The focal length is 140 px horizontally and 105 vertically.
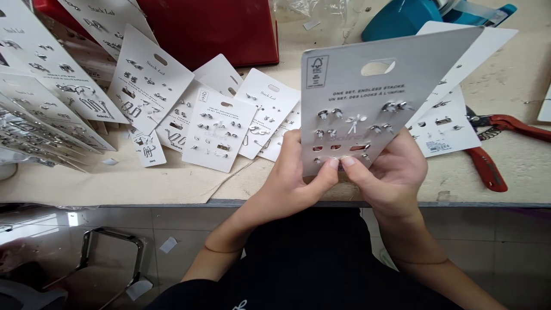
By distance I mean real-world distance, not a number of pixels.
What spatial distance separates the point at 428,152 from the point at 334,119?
0.175m

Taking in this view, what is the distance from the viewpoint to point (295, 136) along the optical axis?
104 mm

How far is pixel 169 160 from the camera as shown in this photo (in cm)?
22.0

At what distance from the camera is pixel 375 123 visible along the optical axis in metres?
0.092

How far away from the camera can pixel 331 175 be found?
0.117 metres

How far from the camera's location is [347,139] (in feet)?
0.346

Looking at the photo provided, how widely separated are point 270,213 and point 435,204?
0.241 metres

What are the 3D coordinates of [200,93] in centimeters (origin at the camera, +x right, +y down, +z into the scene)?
(-9.3, -9.6, 16.0)

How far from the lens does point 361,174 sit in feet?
0.363

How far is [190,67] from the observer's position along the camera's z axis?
0.558 ft

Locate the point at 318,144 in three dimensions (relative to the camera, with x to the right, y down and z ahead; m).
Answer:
(0.032, -0.011, 0.110)

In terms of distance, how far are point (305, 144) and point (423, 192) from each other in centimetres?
22.0

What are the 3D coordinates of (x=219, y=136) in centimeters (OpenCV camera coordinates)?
(-8.0, -3.3, 18.3)

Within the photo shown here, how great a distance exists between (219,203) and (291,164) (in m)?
0.181

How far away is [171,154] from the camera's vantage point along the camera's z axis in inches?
8.60

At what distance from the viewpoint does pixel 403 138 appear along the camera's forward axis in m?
0.104

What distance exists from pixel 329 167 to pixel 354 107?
0.067m
